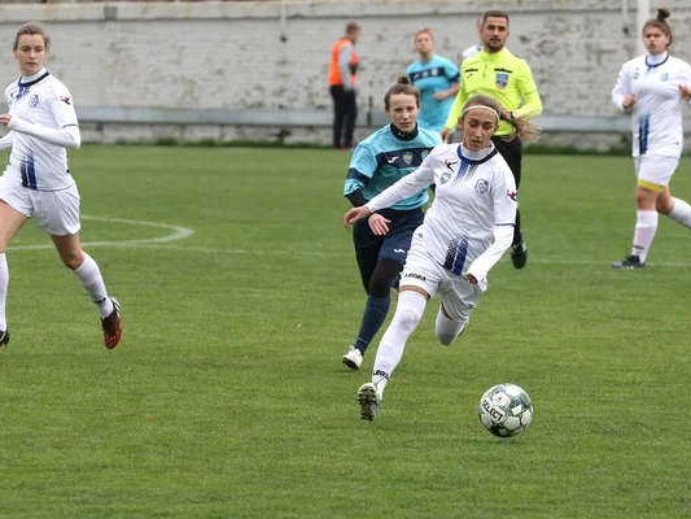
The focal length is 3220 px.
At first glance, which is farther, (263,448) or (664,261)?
(664,261)

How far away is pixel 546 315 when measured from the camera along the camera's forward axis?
24.1 metres

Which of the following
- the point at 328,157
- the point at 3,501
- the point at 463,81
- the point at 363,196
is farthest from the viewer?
the point at 328,157

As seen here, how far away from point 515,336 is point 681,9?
43664 mm

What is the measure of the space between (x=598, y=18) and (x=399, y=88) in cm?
4808

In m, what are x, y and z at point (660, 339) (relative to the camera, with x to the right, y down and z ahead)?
(2.13, 0.54, 21.83)

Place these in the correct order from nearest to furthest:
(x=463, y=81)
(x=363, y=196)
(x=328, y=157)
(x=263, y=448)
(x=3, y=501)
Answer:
(x=3, y=501) → (x=263, y=448) → (x=363, y=196) → (x=463, y=81) → (x=328, y=157)

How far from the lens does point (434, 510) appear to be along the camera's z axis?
1205 cm

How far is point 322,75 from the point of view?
237ft

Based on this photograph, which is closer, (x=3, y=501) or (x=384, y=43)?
(x=3, y=501)

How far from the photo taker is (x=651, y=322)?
77.2 ft

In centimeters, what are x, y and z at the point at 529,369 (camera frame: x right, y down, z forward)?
(110, 65, 1921)

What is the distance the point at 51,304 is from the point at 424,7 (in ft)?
150

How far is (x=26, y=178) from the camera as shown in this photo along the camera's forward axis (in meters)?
19.6

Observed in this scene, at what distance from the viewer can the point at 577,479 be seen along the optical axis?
13246mm

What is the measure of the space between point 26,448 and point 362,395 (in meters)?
1.99

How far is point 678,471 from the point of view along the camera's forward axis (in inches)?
536

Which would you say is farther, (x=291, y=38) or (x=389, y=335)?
(x=291, y=38)

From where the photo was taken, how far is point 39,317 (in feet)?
75.3

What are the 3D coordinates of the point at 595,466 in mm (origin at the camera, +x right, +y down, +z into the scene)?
(1068, 883, 13761)

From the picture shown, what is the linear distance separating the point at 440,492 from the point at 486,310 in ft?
39.5

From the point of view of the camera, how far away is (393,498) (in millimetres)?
12398

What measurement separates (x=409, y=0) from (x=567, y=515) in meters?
59.1
